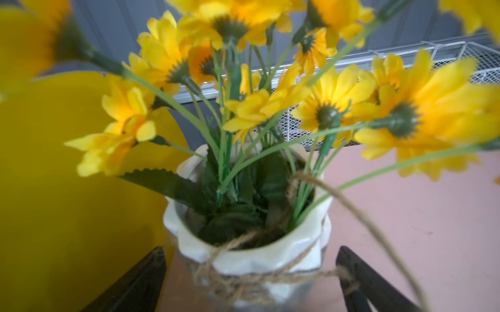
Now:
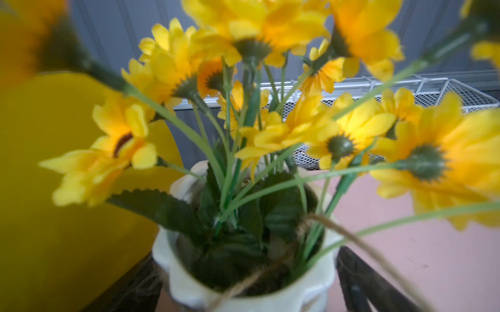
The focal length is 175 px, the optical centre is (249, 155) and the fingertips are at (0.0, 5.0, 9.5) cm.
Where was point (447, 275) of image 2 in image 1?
[451, 240]
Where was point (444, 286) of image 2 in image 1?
[448, 250]
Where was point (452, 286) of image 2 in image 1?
[455, 250]
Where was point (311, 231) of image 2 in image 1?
[300, 192]
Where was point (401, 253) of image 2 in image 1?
[406, 223]
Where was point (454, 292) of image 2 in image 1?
[457, 255]
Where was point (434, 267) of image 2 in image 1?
[439, 233]
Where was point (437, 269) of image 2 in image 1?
[440, 234]
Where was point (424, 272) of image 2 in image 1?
[427, 238]
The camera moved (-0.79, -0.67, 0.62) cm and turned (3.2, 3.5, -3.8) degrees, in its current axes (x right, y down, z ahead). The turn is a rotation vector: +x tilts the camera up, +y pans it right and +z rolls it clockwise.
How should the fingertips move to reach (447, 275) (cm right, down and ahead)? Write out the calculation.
In image 1: (451, 240)
Lens distortion: small
With the camera's turn undone = (451, 240) rotated by (-3.2, -3.5, 3.8) degrees = (427, 259)
Shift in x = 427 − 447 = -20 px
Pixels from centre = 427 − 249 = 178 px
Depth = (focal length × move right − pixels from centre × move ahead) ÷ shift = (175 × (-0.79) − 178 × 0.62) ÷ (-20) = (-138.25 − 110.36) ÷ (-20) = -248.61 ÷ (-20) = 12.4 cm
Right of the camera ≈ 14.0 cm
Down from the camera ≈ 8.0 cm
Offset = (right, down, depth) − fingertips = (14.0, 8.0, 12.4) − (0.0, 5.0, 9.5) = (14.0, 3.0, 2.9) cm
Between the fingers? no
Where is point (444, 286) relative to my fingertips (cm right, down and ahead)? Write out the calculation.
In image 1: (448, 250)
Lens distortion: small
With the camera's turn undone = (448, 250) rotated by (-3.2, -3.5, 3.8) degrees = (424, 269)
Shift in x = 424 − 444 = -20 px
Pixels from centre = 424 − 249 = 175 px
Depth = (focal length × move right − pixels from centre × move ahead) ÷ shift = (175 × (-0.79) − 175 × 0.62) ÷ (-20) = (-138.25 − 108.5) ÷ (-20) = -246.75 ÷ (-20) = 12.3 cm
Right of the camera ≈ 13.7 cm
Down from the camera ≈ 8.7 cm
Offset = (right, down, depth) − fingertips = (13.7, 8.7, 12.3) − (0.0, 5.0, 9.5) = (13.7, 3.7, 2.8) cm
Between the fingers? no
